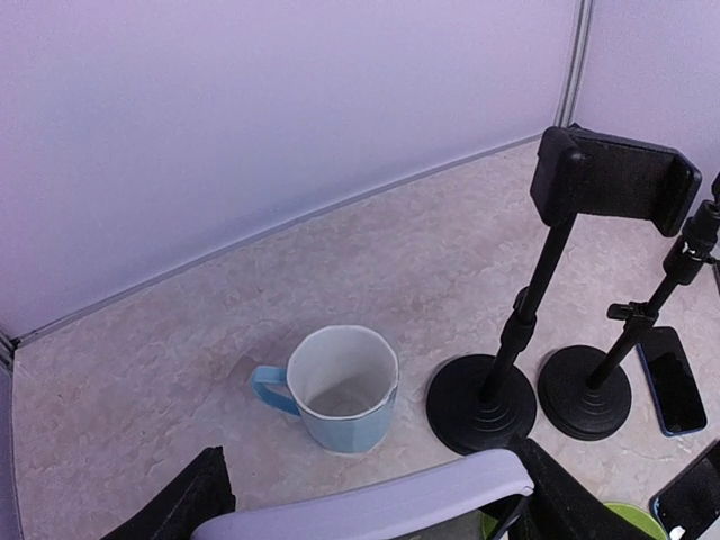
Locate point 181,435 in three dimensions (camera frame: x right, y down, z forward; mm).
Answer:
(-185, 170, 357)

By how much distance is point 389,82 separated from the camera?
1.804 ft

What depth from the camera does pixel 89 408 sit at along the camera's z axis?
14.60 inches

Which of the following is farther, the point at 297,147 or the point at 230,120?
the point at 297,147

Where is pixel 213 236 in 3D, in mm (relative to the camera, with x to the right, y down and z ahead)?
(-220, -50, 562)

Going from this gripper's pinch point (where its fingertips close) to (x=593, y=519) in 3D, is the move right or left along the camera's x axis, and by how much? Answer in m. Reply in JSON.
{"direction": "right", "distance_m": 0.041}

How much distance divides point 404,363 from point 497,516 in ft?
1.133

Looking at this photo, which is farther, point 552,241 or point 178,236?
point 178,236

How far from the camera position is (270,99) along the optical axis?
18.75 inches

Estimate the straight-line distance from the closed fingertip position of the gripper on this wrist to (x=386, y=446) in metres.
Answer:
0.282

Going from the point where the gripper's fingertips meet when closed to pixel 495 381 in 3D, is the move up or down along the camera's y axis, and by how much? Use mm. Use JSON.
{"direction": "down", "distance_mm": 46}

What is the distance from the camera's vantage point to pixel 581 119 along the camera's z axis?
2.579 ft

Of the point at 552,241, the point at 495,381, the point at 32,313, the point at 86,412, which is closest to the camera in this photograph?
the point at 552,241

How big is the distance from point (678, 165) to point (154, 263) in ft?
1.964

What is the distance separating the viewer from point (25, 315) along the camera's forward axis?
0.448m

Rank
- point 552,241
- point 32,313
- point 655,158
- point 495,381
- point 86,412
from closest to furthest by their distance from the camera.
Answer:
point 655,158 → point 552,241 → point 495,381 → point 86,412 → point 32,313

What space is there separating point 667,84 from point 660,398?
2.005 feet

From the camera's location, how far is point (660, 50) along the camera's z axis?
53.2cm

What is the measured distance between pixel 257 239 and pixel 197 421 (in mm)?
301

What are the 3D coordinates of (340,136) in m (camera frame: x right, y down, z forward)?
(-0.031, -0.200, 0.570)

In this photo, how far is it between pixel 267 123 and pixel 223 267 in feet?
0.670

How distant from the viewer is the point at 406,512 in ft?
0.202

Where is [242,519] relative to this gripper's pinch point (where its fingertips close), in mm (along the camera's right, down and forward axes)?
(-22, -7, -35)

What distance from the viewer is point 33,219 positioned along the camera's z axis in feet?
1.262

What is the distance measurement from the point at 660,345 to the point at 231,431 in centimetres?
50.7

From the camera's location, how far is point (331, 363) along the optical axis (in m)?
0.334
